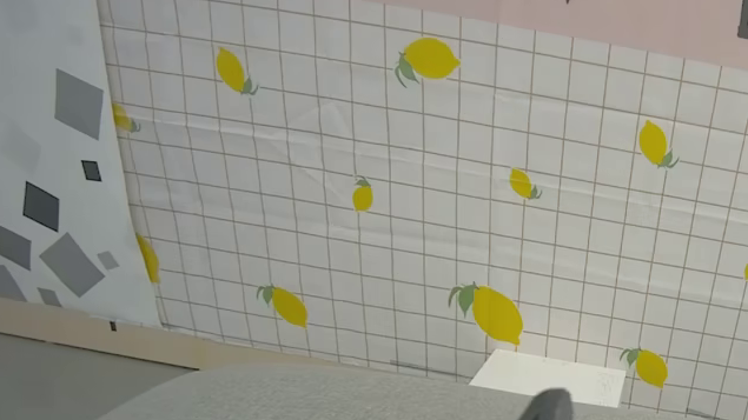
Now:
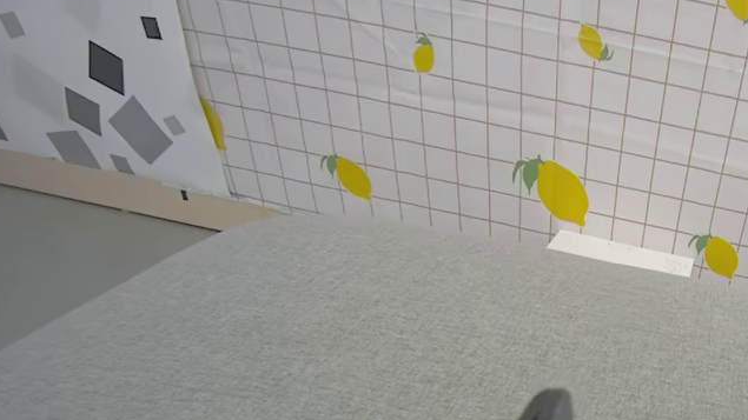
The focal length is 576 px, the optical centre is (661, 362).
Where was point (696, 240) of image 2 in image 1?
[627, 353]
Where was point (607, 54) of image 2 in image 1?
[536, 193]
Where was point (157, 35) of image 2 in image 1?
[96, 177]
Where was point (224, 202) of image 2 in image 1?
[154, 333]
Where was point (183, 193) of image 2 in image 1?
[111, 324]
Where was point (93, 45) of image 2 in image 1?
[30, 185]
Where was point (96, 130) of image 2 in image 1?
[24, 264]
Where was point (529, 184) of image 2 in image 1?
[465, 308]
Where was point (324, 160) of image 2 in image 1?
[260, 291]
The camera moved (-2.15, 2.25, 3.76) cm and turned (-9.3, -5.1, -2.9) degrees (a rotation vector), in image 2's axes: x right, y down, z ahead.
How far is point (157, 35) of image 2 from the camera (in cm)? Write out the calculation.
In image 1: (96, 177)
Lens distortion: too large to triangulate
Depth by eye ≈ 80.4 cm
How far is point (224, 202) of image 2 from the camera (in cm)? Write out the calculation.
In image 1: (154, 333)
Lens distortion: too large to triangulate
Depth by eye ≈ 96.1 cm
